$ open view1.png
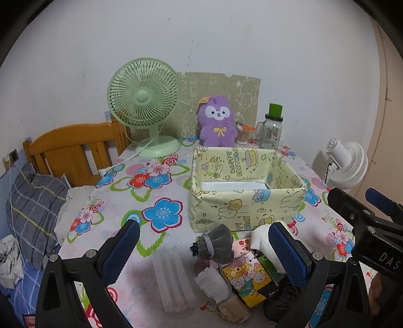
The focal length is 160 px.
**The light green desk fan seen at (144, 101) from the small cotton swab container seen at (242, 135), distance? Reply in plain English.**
Straight line: 39.4cm.

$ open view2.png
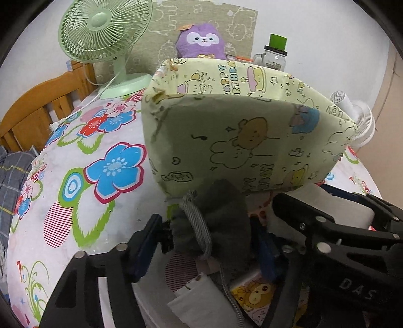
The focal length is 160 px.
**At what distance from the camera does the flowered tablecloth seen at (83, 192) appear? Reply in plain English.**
Roughly 14.0cm.

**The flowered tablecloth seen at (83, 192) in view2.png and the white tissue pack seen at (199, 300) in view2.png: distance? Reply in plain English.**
I get 16.3cm.

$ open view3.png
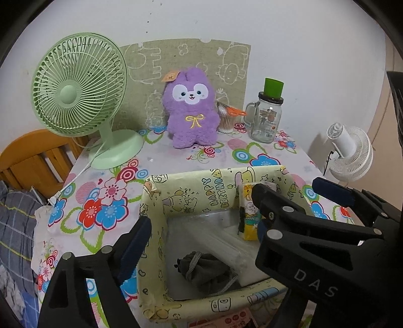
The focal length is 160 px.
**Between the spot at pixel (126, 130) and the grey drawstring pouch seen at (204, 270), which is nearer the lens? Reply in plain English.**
The grey drawstring pouch seen at (204, 270) is in front.

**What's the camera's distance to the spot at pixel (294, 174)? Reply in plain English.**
Around 34.0cm.

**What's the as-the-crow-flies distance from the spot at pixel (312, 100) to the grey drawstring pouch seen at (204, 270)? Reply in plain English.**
I get 71.4cm.

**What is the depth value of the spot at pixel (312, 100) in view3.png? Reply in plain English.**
The depth is 48.3cm.

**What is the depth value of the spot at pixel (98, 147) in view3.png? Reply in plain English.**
About 35.6cm.

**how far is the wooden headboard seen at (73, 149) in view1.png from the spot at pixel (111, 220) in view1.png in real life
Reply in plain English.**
About 64.3cm.

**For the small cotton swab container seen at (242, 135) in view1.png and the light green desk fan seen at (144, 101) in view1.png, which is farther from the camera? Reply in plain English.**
My answer is the small cotton swab container.

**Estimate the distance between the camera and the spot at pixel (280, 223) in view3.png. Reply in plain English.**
Depth: 7.4cm.

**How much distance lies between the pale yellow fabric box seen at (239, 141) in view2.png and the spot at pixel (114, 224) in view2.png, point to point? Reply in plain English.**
Close to 12.9cm.

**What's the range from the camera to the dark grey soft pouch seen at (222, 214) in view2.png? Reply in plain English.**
The dark grey soft pouch seen at (222, 214) in view2.png sits about 9.0cm away.

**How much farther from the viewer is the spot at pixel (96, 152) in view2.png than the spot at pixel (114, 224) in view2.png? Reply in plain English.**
About 5.7cm further away.

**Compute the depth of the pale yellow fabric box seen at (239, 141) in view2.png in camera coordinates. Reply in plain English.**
Estimated at 9.0cm.

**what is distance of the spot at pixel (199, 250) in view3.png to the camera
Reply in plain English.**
The spot at pixel (199, 250) in view3.png sits about 20.2cm away.

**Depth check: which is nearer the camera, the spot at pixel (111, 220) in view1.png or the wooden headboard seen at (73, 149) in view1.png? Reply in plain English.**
The spot at pixel (111, 220) in view1.png, it seems.

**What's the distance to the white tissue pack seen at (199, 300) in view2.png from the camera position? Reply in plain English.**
The white tissue pack seen at (199, 300) in view2.png sits about 7.8cm away.

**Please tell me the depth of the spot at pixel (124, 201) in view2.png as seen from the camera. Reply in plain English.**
14.0cm.

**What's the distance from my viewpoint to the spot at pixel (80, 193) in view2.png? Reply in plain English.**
Depth: 13.8cm.

